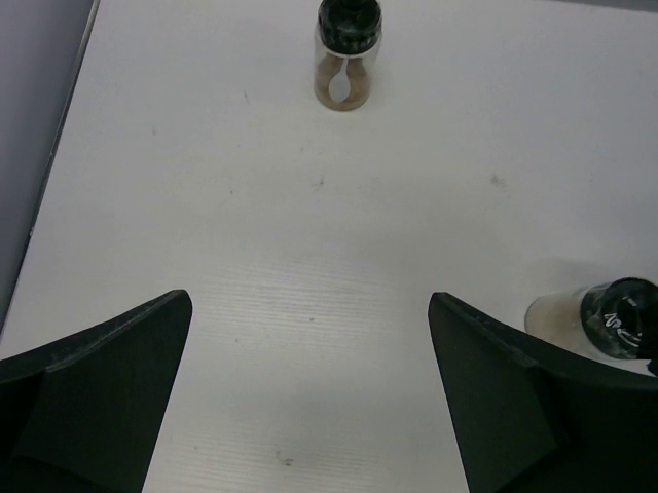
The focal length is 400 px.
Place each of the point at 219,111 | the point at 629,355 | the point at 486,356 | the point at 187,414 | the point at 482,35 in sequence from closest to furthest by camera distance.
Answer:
the point at 486,356, the point at 629,355, the point at 187,414, the point at 219,111, the point at 482,35

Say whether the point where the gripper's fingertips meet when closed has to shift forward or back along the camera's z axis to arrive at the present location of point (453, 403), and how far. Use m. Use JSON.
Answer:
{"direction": "back", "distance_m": 0.026}

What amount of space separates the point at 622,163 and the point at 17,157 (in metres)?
0.669

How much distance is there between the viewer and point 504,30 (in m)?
0.486

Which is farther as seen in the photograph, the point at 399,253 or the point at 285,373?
the point at 399,253

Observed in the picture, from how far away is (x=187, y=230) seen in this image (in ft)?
1.345

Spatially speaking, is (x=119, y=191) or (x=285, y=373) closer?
(x=285, y=373)

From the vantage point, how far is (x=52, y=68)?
46.6 centimetres

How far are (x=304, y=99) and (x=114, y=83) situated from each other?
0.710ft

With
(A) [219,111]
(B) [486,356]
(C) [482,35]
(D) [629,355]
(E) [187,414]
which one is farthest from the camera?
(C) [482,35]

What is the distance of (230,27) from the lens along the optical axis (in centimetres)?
47.4

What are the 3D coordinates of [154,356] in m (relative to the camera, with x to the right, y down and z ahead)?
(-0.051, 0.031, 0.119)

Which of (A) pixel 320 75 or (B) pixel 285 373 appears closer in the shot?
(B) pixel 285 373

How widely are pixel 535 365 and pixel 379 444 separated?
1.068 ft

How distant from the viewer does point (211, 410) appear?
0.368m

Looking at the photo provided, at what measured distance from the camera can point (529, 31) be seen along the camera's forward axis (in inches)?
19.17

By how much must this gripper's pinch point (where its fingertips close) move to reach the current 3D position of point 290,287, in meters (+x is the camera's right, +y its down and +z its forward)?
(-0.029, 0.017, 0.250)

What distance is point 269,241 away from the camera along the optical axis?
41.0cm

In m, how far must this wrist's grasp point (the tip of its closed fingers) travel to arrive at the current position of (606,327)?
0.261

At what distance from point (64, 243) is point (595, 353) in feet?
1.615

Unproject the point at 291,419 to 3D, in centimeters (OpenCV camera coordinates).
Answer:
(-3.1, 15.4, 36.9)

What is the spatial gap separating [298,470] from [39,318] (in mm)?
286

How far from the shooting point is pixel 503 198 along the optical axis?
43.0 cm

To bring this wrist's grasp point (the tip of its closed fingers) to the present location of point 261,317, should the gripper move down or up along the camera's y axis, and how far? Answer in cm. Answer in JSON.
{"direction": "down", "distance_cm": 4.6}

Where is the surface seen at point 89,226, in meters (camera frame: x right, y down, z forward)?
(-0.241, -0.027, 0.408)

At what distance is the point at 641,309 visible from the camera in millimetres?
291

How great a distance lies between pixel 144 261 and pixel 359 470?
0.940ft
